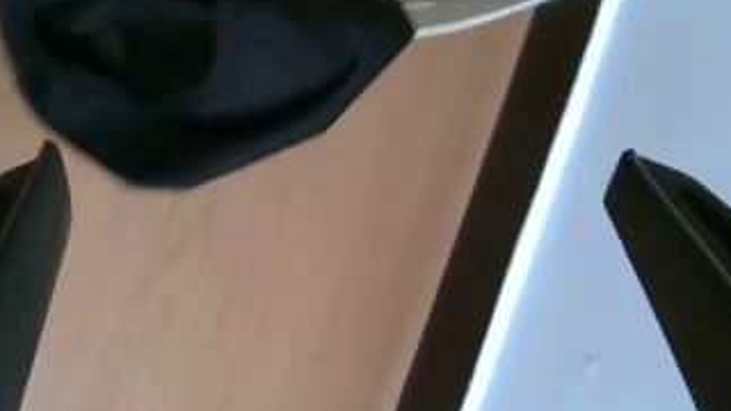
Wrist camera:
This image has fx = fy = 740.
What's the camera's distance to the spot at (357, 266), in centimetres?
I'd say 76.5cm.

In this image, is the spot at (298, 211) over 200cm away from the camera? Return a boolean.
False

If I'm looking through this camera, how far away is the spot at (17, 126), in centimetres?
That's 58.3cm.

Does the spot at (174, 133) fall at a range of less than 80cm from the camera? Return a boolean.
True

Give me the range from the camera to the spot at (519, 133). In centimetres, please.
81.6cm, roughly.

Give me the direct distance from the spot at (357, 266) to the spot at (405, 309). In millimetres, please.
About 80mm.

